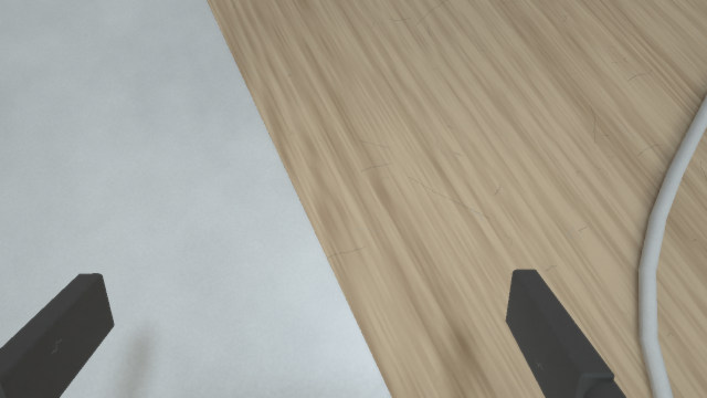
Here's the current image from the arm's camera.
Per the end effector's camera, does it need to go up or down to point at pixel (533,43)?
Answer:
up
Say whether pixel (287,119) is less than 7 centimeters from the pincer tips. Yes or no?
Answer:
no
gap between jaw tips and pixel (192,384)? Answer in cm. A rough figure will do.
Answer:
7
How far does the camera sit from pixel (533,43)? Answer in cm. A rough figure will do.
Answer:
20
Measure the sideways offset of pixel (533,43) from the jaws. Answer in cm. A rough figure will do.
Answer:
right 9
